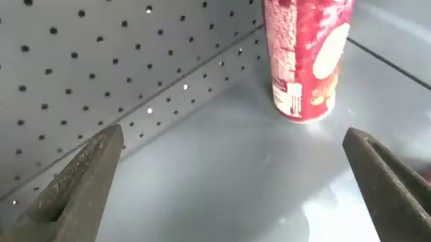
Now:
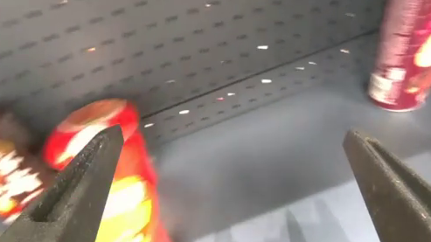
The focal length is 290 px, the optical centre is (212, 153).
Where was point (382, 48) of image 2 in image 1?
[273, 60]
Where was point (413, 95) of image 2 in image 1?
[318, 105]
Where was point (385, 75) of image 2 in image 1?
[283, 89]
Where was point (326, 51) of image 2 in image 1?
[216, 60]
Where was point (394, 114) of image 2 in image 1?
[303, 126]
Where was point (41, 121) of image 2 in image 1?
out of view
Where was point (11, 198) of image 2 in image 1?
out of view
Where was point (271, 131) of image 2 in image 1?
[171, 171]
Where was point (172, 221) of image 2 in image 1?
out of view
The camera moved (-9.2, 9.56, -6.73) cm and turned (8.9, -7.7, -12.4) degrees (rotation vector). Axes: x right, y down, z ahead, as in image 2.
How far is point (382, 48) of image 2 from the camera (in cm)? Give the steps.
Same point in image 1: (273, 60)
Lens distortion: small
Without the rotation = (273, 60) rotated by (-8.9, 7.7, 12.4) degrees = (326, 124)
Shift in y = 124 - 48 = 76 px
Pixels from centre = 124 - 153 = -29 px
Depth = (focal length · move down - pixels from centre · move ahead) / shift = (290 · 9.56 - (-29) · (-6.73)) / 76 = (2772.4 - 195.17) / 76 = 2577.23 / 76 = 33.9 cm
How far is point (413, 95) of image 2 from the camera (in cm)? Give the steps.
Same point in image 1: (318, 105)
Lens distortion: small
Without the rotation = (318, 105) rotated by (-8.9, 7.7, 12.4) degrees = (367, 178)
Shift in y = 178 - 95 = 83 px
Pixels from centre = 178 - 153 = 25 px
Depth = (focal length · move down - pixels from centre · move ahead) / shift = (290 · 9.56 - 25 · (-6.73)) / 83 = (2772.4 - (-168.25)) / 83 = 2940.65 / 83 = 35.4 cm
